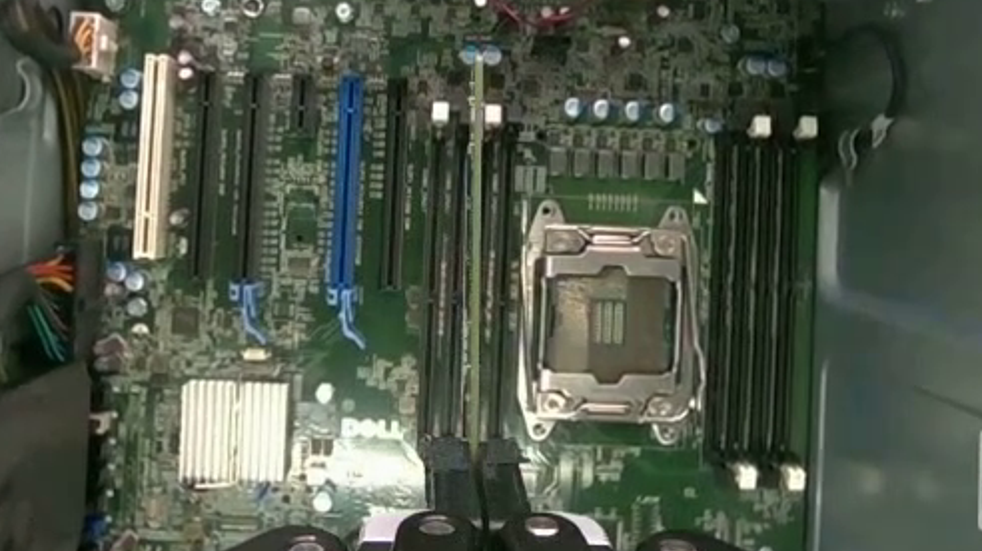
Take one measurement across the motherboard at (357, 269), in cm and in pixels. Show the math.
Actual span ~ 30.6 cm
Opposite edges: (106, 282), (812, 248)
Span in pixels = sqrt((812 - 106)**2 + (282 - 248)**2) = 707 px
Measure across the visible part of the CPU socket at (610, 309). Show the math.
Actual span ~ 8.3 cm
Opposite edges: (610, 228), (610, 422)
Span in pixels = 422 - 228 = 194 px
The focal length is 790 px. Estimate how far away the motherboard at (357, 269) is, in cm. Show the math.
Distance = focal length * actual span / span in pixels = 790 * 30.6 / 707 = 34.2 cm
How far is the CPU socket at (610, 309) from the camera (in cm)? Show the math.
Distance = focal length * actual span / span in pixels = 790 * 8.3 / 194 = 33.8 cm
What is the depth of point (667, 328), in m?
0.340
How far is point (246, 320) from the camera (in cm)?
32.3
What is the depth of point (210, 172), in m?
0.334
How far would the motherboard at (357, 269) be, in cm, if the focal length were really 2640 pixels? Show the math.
Distance = focal length * actual span / span in pixels = 2640 * 30.6 / 707 = 114.3 cm
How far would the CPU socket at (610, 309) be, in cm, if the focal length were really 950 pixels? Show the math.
Distance = focal length * actual span / span in pixels = 950 * 8.3 / 194 = 40.6 cm
